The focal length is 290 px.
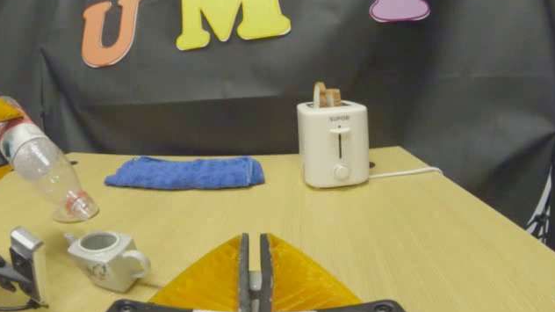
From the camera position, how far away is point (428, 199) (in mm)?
417

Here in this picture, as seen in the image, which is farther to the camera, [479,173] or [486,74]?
[479,173]

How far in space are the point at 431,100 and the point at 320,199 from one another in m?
0.418

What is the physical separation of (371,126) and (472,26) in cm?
41.0

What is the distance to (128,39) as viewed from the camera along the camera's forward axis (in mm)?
783

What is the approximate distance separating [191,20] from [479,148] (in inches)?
36.40

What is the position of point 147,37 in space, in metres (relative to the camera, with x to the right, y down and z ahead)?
(-0.426, -0.429, 0.767)

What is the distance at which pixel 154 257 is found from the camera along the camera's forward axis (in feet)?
1.009

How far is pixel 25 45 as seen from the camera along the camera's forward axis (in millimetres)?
758

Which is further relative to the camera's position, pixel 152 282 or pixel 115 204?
pixel 115 204

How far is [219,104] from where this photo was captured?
29.68 inches

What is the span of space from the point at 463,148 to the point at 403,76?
0.271m

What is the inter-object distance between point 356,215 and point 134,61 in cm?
83.7

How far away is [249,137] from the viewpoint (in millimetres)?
774

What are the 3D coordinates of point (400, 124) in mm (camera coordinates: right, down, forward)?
(324, -84, 684)

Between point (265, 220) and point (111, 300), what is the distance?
26.0cm

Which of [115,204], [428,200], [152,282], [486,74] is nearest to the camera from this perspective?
[152,282]

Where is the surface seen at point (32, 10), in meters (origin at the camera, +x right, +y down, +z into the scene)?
(-1.140, -0.704, 0.741)

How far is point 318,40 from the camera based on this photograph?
63.9cm

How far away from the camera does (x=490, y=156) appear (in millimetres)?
592

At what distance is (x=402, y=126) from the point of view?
68.4cm

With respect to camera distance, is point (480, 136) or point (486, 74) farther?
point (480, 136)

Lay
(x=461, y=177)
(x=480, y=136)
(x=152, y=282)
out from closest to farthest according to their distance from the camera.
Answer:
(x=152, y=282) → (x=480, y=136) → (x=461, y=177)
